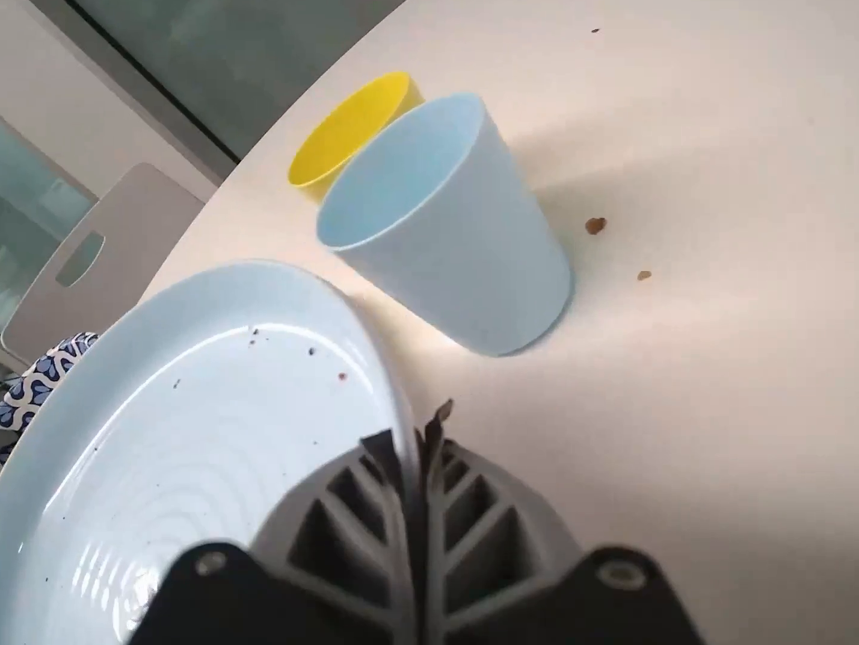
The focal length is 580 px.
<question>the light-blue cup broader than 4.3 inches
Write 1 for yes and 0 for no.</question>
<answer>0</answer>
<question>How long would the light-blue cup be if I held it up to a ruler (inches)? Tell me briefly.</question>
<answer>The length of the light-blue cup is about 4.1 inches.</answer>
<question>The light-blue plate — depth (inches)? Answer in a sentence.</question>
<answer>Judging by eye, the light-blue plate is 8.1 inches from the camera.</answer>
